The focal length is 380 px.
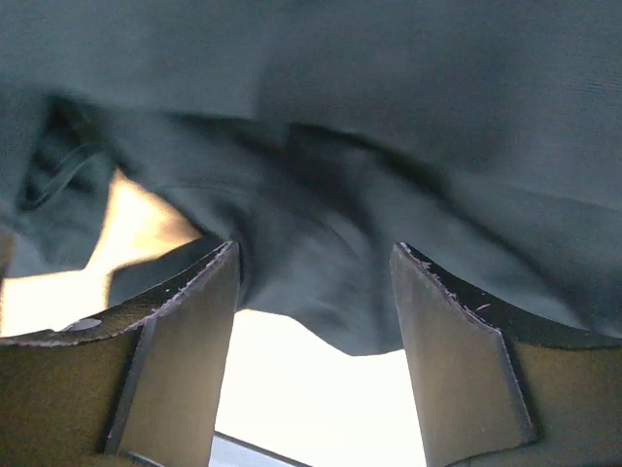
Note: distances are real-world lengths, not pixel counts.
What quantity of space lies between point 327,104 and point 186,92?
7.1cm

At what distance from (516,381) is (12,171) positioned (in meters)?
0.254

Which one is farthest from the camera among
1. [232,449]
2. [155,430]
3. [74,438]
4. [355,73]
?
[232,449]

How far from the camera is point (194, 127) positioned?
0.217m

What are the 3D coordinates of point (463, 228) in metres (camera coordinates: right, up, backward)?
(0.078, -0.006, -0.202)

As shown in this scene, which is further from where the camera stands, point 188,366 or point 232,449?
point 232,449

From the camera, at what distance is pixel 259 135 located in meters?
0.214

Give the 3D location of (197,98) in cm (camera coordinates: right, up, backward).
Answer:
(-6.0, 5.9, -19.3)

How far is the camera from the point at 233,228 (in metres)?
0.230

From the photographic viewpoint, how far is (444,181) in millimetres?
199

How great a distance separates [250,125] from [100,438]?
17.1 cm

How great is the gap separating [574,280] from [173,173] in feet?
0.757

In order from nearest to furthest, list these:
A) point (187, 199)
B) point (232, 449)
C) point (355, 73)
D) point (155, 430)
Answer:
point (155, 430), point (355, 73), point (187, 199), point (232, 449)

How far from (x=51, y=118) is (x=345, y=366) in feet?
0.766

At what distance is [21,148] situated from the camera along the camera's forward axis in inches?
8.08

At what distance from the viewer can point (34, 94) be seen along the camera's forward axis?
198mm

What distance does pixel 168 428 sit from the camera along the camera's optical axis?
0.304ft

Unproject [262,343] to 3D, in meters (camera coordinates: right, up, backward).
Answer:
(-0.039, -0.091, -0.267)

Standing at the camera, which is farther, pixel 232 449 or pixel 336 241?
pixel 232 449

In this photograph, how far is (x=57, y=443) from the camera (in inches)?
2.21

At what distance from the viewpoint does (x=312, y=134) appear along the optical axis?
0.207 meters

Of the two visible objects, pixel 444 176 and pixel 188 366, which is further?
pixel 444 176
